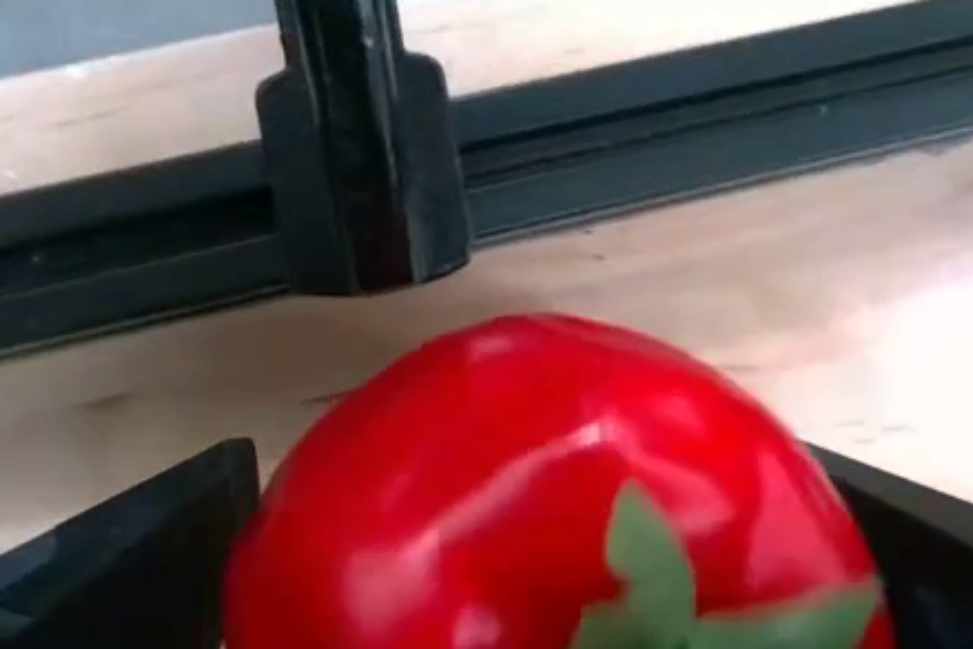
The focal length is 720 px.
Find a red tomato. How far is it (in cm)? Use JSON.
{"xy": [550, 543], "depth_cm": 6.7}
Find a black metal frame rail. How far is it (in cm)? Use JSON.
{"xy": [617, 149], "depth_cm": 10.7}
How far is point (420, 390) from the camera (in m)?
0.076
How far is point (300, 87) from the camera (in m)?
0.086
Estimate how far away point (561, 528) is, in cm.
6.7
